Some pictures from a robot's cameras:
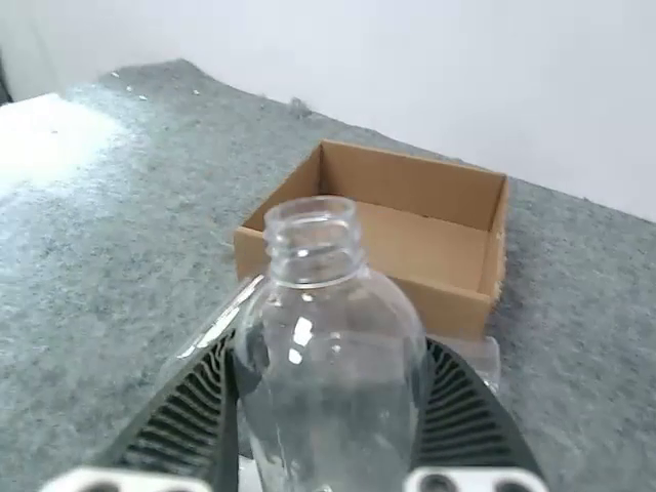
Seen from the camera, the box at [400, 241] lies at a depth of 39 centimeters.
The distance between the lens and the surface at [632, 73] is 41 centimeters.
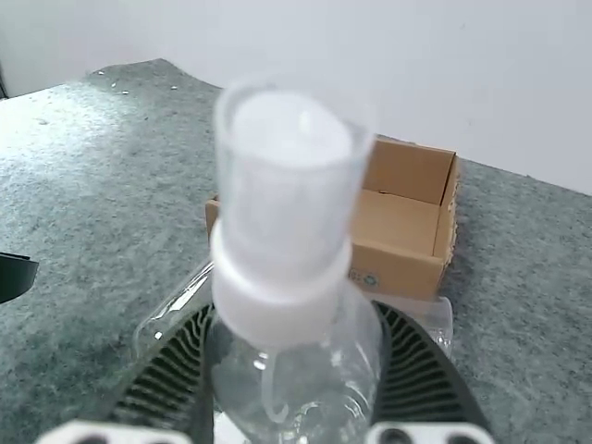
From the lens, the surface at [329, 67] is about 55 centimeters away.
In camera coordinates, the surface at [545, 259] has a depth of 30 centimeters.
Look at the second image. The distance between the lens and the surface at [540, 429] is 21 centimeters.
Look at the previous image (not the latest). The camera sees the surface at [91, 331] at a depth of 30 centimeters.
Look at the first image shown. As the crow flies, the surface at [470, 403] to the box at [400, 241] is 30 centimeters.
